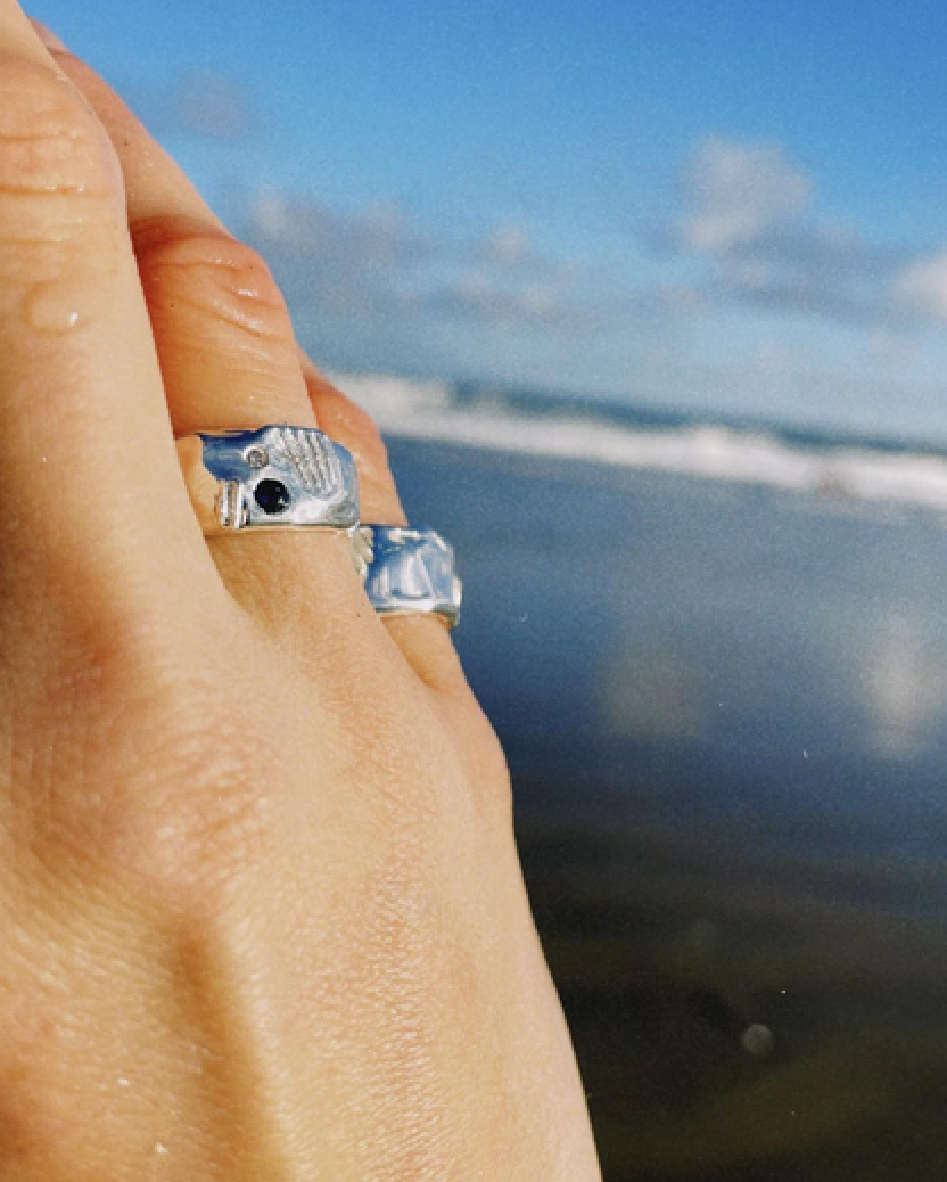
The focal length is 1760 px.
Q1. How long is the silver ring located at (269, 479) physically (millimetres)? Format: JSON
A1. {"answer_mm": 19}

